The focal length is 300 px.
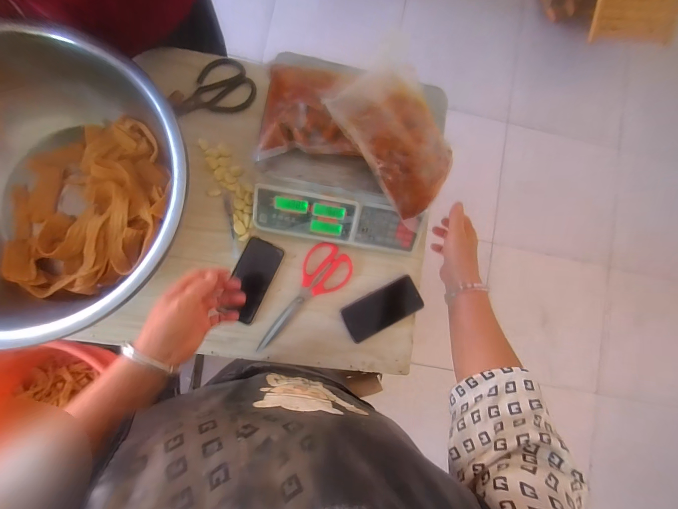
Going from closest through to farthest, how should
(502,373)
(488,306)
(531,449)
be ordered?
(531,449) → (502,373) → (488,306)

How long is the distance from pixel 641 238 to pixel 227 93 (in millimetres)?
2007

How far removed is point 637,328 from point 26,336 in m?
2.362

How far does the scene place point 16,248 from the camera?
1.817ft

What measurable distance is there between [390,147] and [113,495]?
0.452 m

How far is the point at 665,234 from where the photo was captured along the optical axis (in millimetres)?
1562

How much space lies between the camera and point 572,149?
1.610 meters

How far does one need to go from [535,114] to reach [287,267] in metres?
1.734

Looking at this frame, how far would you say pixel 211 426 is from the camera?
0.715 feet

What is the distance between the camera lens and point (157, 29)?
0.524m

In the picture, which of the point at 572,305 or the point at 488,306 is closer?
the point at 488,306

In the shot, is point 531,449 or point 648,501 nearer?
point 531,449

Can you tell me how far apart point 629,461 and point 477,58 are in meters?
2.323

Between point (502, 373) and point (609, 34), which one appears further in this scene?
point (609, 34)

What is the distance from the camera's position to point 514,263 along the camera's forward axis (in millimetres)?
1592

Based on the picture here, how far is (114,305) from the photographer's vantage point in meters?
0.428

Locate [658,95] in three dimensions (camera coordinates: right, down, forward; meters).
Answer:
(1.741, -0.868, 1.659)

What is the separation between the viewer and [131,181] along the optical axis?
572 millimetres

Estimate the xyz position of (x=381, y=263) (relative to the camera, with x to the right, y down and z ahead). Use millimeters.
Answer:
(88, 19, 636)

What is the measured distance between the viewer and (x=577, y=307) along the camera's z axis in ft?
5.249

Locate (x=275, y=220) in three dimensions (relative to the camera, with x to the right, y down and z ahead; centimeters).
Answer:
(-12.3, -6.5, 58.4)

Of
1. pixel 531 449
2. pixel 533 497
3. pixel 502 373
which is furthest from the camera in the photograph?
pixel 502 373

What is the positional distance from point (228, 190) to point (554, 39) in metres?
2.070
